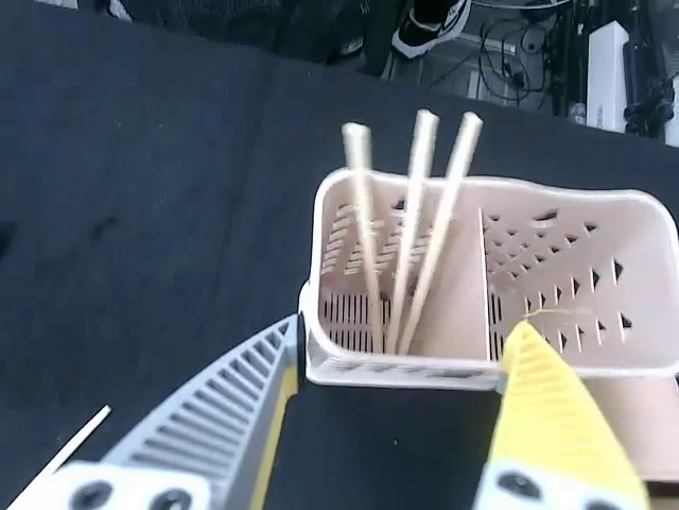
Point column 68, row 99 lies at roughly 0.347m from the camera.
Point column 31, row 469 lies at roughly 0.283m from the camera.
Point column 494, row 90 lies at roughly 1.130m from the camera.
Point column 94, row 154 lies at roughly 0.339m from the camera.
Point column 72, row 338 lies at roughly 0.305m from the camera.
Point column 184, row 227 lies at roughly 0.332m from the camera.
